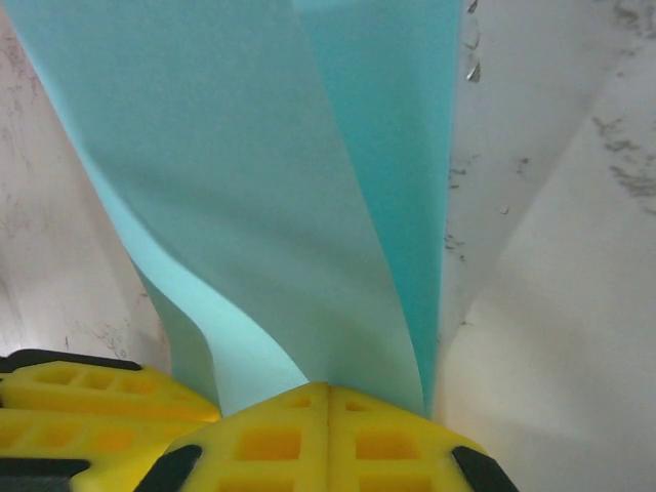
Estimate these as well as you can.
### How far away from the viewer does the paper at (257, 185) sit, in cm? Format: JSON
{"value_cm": 8.6}

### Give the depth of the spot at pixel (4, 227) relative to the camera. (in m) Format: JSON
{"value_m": 0.231}

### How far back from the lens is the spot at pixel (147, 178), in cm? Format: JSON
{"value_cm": 11.4}

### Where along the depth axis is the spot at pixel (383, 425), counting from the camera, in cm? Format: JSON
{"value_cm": 7.1}

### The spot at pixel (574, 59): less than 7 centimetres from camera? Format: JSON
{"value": true}

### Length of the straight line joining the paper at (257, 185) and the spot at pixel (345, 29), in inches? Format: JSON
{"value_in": 1.4}

